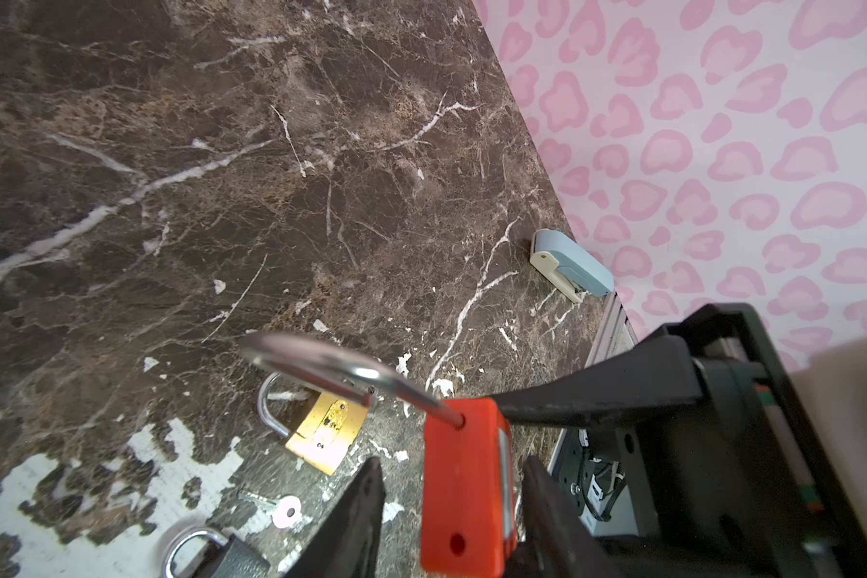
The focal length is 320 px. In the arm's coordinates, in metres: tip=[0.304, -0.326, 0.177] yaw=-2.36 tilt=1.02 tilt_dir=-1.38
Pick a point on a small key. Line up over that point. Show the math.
Small key: at (284, 509)
Spot straight below the gripper: (447, 476)
Offset right in the image: about 0.014 m (measured parallel to the ground, though from here the point appears left of the landing spot)
Offset up in the image: about -0.040 m
Image right, in the arm's axes = (cos(yaw), sin(yaw)) = (cos(-2.36), sin(-2.36)) = (-0.710, -0.704)
Image up, in the arm's axes = (-sin(yaw), cos(yaw)) = (0.704, -0.710)
Move = offset right * image right + offset up * image up = 0.014 * (-0.710, -0.704) + (-0.040) * (0.704, -0.710) = (-0.038, 0.019) m
Target = tip + move = (0.304, -0.326) + (-0.038, 0.019) = (0.266, -0.307) m
Distance to move = sqrt((-0.038)^2 + 0.019^2) = 0.042 m
Lined up to begin with (within 0.02 m)? 0.042 >= 0.02, so no
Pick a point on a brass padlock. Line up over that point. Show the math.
Brass padlock: at (323, 436)
Spot straight below the gripper: (447, 476)
Offset right in the image: about 0.027 m (measured parallel to the ground, though from here the point appears left of the landing spot)
Offset up in the image: about 0.000 m
Image right, in the arm's axes = (cos(yaw), sin(yaw)) = (cos(-2.36), sin(-2.36)) = (-0.710, -0.704)
Image up, in the arm's axes = (-sin(yaw), cos(yaw)) = (0.704, -0.710)
Move = offset right * image right + offset up * image up = 0.027 * (-0.710, -0.704) + 0.000 * (0.704, -0.710) = (-0.019, -0.019) m
Target = tip + move = (0.304, -0.326) + (-0.019, -0.019) = (0.285, -0.345) m
Distance to move = sqrt((-0.019)^2 + (-0.019)^2) = 0.027 m
Lined up to begin with (within 0.02 m)? 0.027 >= 0.02, so no
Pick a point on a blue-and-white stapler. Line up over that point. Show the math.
Blue-and-white stapler: at (561, 260)
Spot straight below the gripper: (447, 476)
Offset right in the image: about 0.327 m
Offset up in the image: about 0.197 m
Image right, in the arm's axes = (cos(yaw), sin(yaw)) = (cos(-2.36), sin(-2.36)) = (-0.710, -0.704)
Image up, in the arm's axes = (-sin(yaw), cos(yaw)) = (0.704, -0.710)
Move = offset right * image right + offset up * image up = 0.327 * (-0.710, -0.704) + 0.197 * (0.704, -0.710) = (-0.093, -0.370) m
Target = tip + move = (0.304, -0.326) + (-0.093, -0.370) = (0.211, -0.696) m
Distance to move = sqrt((-0.093)^2 + (-0.370)^2) = 0.382 m
Lined up to begin with (within 0.02 m)? 0.382 >= 0.02, so no
